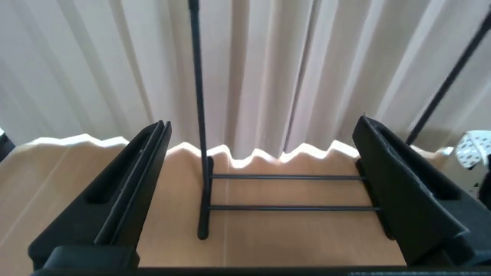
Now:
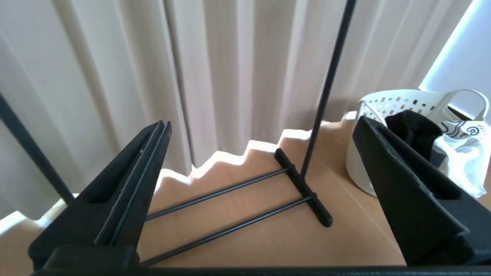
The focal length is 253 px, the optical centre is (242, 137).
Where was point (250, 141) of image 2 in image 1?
[335, 141]
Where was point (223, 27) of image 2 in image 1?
[350, 38]
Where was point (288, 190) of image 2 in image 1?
[359, 196]
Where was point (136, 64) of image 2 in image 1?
[272, 53]
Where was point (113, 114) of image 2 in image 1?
[243, 87]
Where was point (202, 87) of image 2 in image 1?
[314, 84]
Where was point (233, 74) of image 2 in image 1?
[344, 80]
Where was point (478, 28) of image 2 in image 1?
out of view
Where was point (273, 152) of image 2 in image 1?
[355, 158]
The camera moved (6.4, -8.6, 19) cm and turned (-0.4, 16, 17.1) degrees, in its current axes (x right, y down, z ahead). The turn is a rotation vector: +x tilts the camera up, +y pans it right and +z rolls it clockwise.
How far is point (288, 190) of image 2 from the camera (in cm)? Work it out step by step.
In image 1: (359, 196)
Lens distortion: small
With the camera's turn undone = (359, 196) rotated by (0.4, -16, -17.1) degrees = (293, 165)
Disparity in y = 165 - 190 = -25 px
Pixels from centre = 165 - 137 = 28 px
Depth = (focal length * move down - pixels from centre * move ahead) / disparity = (253 * (-8.6) - 28 * 19) / (-25) = (-2175.8 - 532) / (-25) = -2707.8 / (-25) = 108.3 cm
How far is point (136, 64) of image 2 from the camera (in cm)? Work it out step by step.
In image 1: (272, 53)
Lens distortion: small
With the camera's turn undone = (272, 53) rotated by (0.4, -16, -17.1) degrees = (175, 55)
Disparity in x = 175 - 136 = 39 px
Pixels from centre = 175 - 242 = -67 px
Depth = (focal length * move right - pixels from centre * move ahead) / disparity = (253 * 6.4 - (-67) * 19) / 39 = (1619.2 - (-1273)) / 39 = 2892.2 / 39 = 74.2 cm
